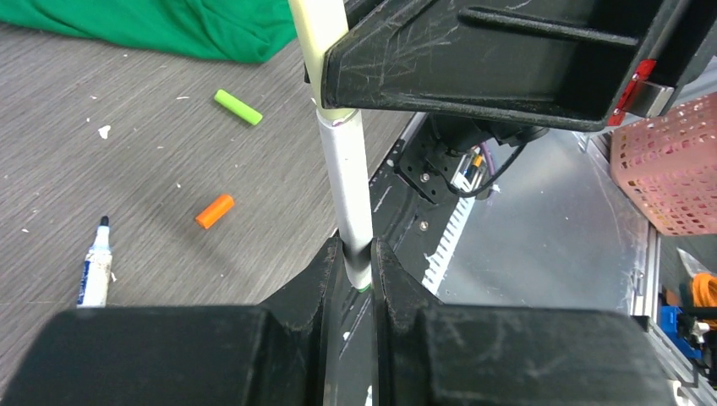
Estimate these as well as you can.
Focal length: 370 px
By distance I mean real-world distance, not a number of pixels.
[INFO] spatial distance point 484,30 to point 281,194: 262 millimetres.
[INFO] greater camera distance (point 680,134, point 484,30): Point 680,134.
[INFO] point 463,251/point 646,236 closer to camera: Point 463,251.
